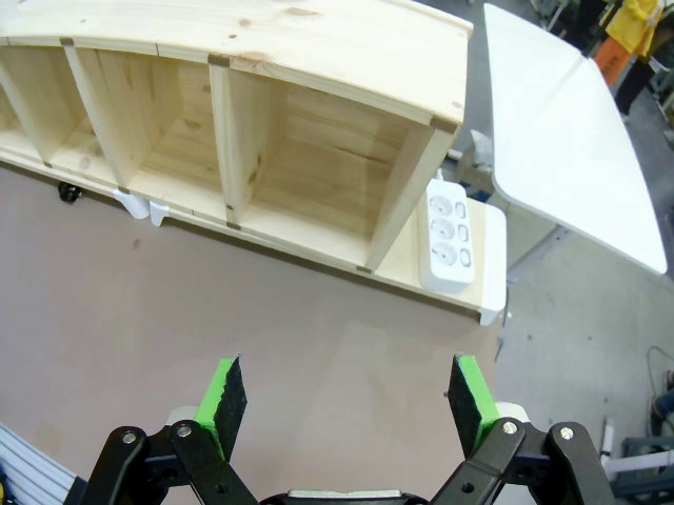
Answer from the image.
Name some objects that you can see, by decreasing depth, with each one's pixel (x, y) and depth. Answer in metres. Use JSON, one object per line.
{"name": "white folding table", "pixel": [563, 152], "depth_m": 0.865}
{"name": "wooden shelf", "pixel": [323, 174], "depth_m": 0.566}
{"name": "white power strip", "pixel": [445, 254], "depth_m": 0.518}
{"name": "wooden shelf", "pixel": [152, 116], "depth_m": 0.494}
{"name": "wooden shelf", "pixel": [39, 83], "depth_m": 0.400}

